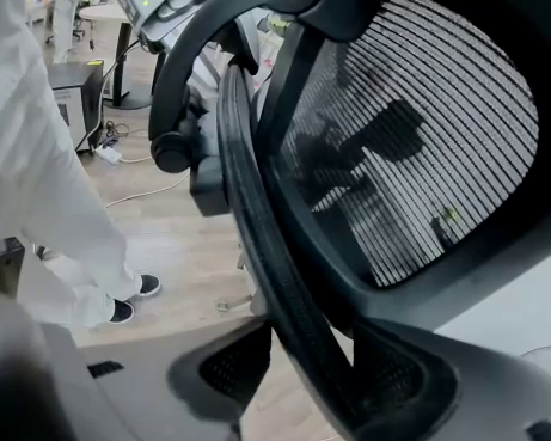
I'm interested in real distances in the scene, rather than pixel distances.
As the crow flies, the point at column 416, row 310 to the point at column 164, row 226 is 43.2 inches.
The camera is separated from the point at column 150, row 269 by 31.4 inches.
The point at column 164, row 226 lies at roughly 36.9 inches from the camera.
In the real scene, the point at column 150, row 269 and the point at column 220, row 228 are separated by 17.6 inches, point to point.
